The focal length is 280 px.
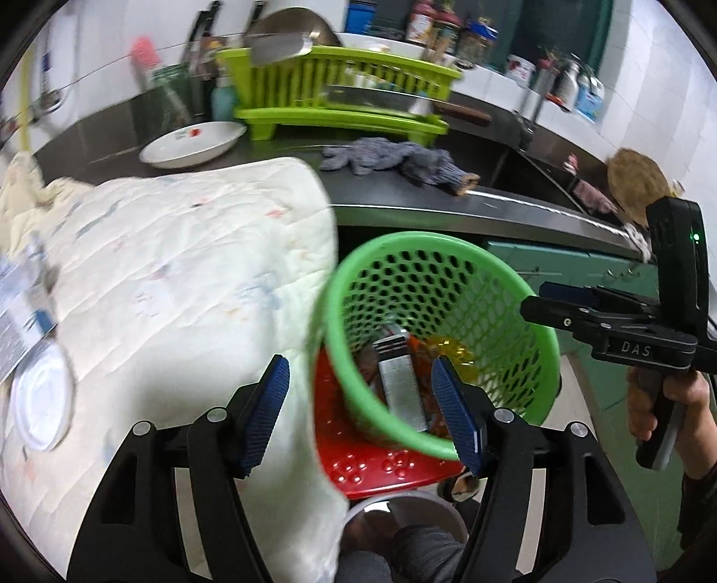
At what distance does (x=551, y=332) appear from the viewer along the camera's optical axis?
0.271 meters

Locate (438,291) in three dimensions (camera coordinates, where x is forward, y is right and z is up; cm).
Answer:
(40.2, 11.6, -0.2)

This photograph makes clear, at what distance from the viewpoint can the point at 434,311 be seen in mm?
425

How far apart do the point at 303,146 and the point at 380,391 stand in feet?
1.277

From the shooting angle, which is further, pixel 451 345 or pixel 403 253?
pixel 451 345

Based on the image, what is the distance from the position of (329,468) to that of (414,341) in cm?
23.8

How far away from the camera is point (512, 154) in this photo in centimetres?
71.6

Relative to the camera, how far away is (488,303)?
362 mm

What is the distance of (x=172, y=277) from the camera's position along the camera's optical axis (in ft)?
0.628

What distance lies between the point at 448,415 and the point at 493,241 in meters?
0.380

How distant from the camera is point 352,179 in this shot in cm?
35.3

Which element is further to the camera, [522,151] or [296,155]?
[522,151]

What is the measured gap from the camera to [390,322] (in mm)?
429

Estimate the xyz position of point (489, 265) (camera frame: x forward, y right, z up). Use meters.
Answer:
(0.341, 0.172, 0.032)

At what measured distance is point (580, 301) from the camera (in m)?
0.184

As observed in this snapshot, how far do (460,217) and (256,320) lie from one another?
290 millimetres

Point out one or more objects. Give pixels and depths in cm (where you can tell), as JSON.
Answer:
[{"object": "red stool", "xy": [359, 462], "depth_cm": 37.0}, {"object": "white round lid", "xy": [41, 404]}, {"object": "quilt", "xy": [179, 269], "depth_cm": 19.8}]

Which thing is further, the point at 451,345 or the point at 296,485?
the point at 451,345
